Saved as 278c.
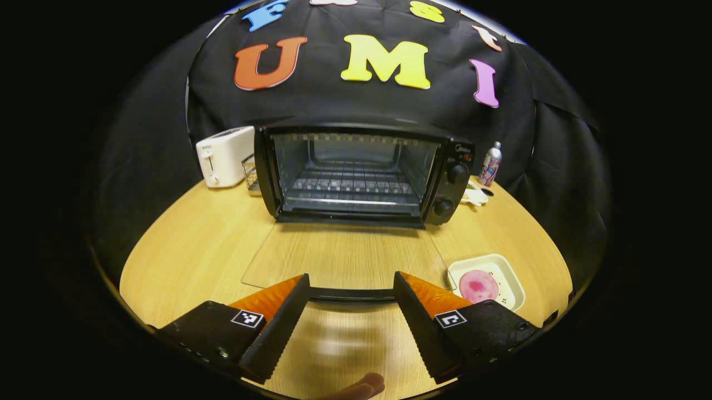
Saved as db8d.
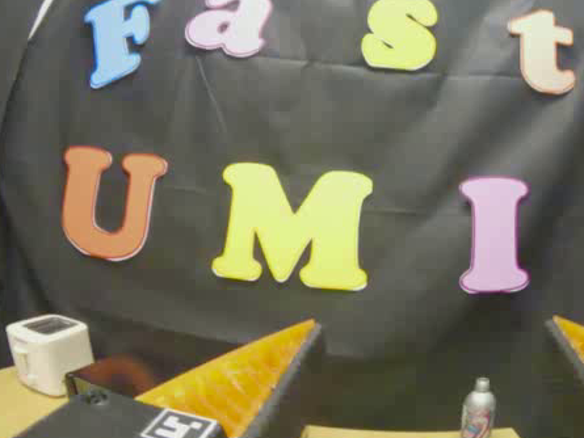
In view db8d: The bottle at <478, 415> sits 67.2cm from the camera.
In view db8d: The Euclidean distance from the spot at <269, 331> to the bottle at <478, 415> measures 49.0cm.
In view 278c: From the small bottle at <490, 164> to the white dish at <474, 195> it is 17.7cm.
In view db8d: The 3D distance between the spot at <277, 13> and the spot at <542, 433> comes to 142.8cm.
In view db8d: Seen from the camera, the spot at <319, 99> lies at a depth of 96.9cm.
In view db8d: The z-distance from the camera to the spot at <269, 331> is 94.5cm.
